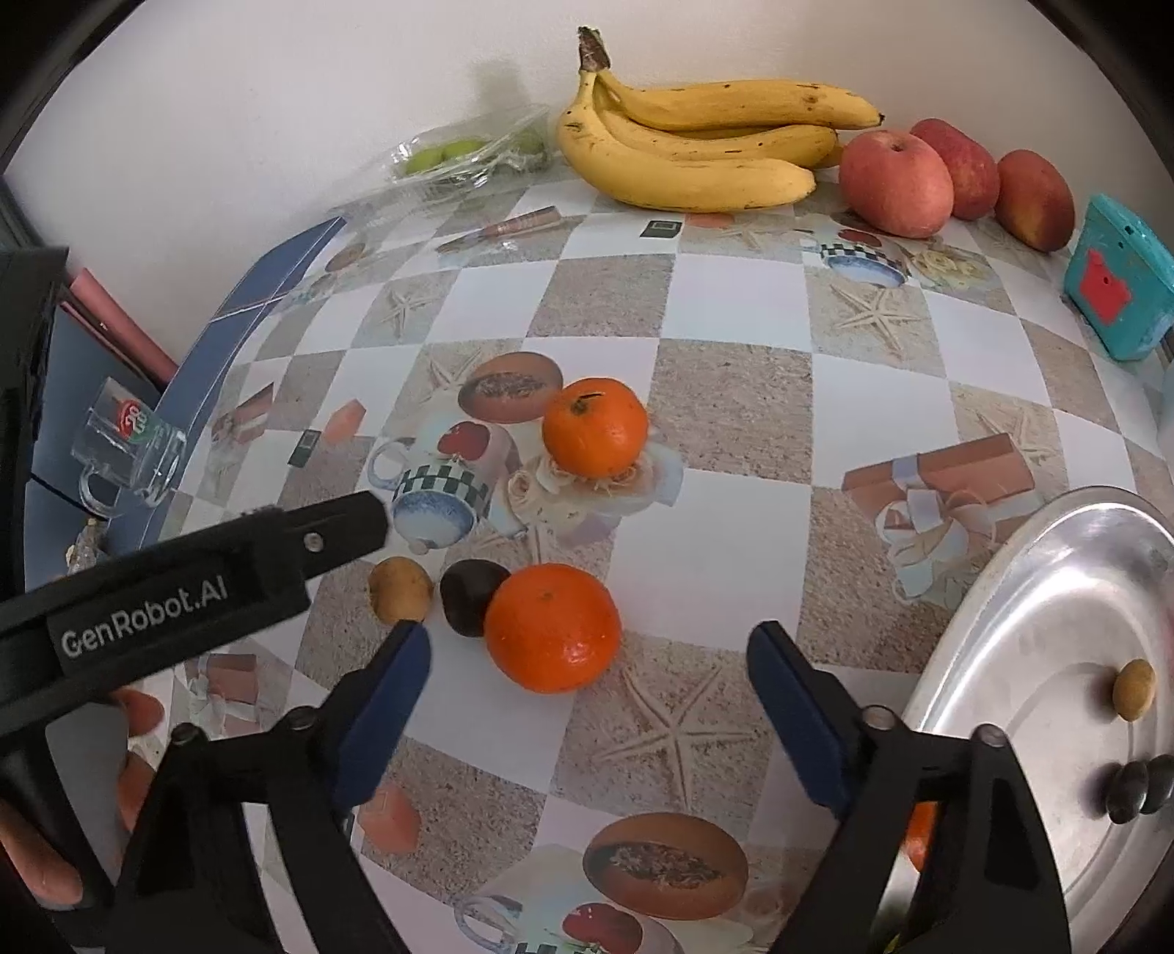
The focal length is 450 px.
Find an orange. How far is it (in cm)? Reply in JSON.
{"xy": [552, 621], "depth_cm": 11.9}
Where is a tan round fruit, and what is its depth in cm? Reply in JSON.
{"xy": [397, 584], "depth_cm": 14.8}
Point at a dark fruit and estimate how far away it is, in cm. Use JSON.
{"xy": [470, 584], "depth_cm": 14.4}
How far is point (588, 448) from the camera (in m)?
0.147
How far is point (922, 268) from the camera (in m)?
0.168
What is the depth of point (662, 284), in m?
0.200
